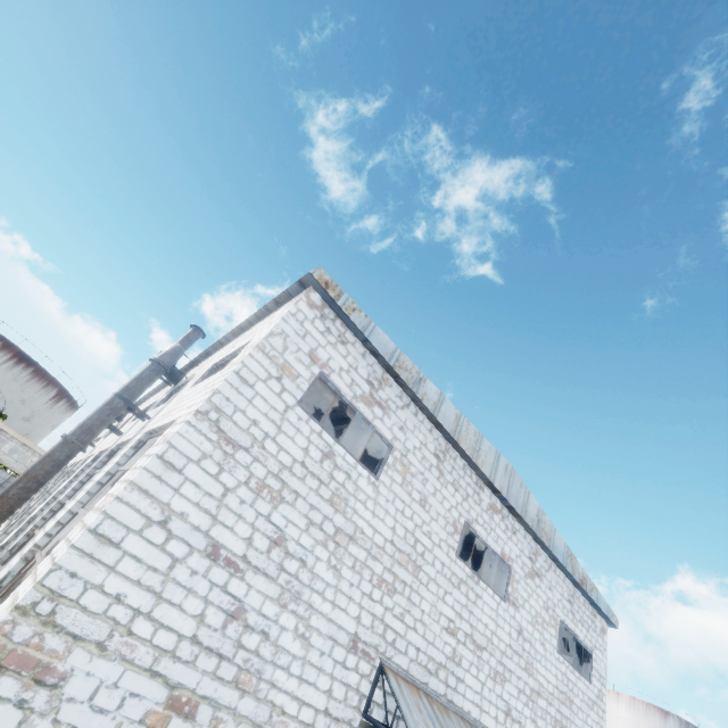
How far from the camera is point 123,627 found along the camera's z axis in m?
5.23

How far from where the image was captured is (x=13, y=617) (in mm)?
4570

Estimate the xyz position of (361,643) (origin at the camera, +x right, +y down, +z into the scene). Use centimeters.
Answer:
(-6, 587, 766)

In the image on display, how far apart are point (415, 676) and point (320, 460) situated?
5519mm

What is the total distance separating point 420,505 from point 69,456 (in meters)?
9.70

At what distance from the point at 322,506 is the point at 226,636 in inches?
105

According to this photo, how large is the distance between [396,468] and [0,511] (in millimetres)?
9793

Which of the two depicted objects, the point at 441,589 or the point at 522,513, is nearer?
the point at 441,589

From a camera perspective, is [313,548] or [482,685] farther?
[482,685]

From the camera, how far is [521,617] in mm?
11555

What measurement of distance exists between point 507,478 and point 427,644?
18.6 feet

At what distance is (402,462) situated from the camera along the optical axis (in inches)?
380

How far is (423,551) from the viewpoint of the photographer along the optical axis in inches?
371

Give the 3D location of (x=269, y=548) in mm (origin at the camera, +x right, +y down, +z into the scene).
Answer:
(-1787, 3477, 6848)

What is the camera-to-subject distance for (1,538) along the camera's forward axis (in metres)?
16.5

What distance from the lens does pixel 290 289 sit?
9406 millimetres

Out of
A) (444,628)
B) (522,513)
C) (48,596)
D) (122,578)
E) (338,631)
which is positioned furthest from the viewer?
(522,513)

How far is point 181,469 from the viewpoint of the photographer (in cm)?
619

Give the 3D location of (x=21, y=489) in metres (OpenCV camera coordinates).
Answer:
(-8.69, 3.18, 9.22)

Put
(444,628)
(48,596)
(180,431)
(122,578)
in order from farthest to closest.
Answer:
(444,628) > (180,431) > (122,578) > (48,596)

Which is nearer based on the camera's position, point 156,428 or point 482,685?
point 156,428

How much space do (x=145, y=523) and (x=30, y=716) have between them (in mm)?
2301

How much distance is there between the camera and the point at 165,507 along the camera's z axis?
233 inches
